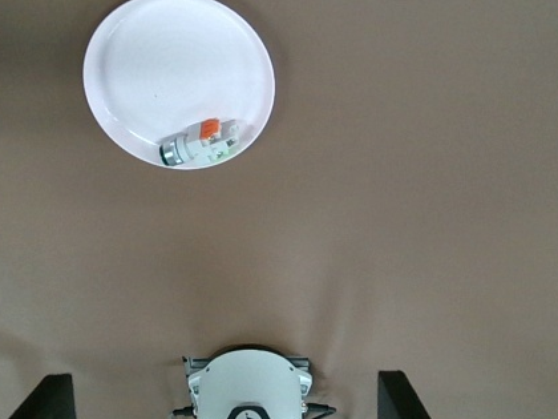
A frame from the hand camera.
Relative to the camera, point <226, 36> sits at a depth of 18.7 in.
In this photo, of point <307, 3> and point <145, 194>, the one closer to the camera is point <307, 3>.
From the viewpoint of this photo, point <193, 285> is 26.6 in away.
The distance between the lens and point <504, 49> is 19.6 in.
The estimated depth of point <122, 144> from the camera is 20.6 in.
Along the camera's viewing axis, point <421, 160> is 22.5 in out.
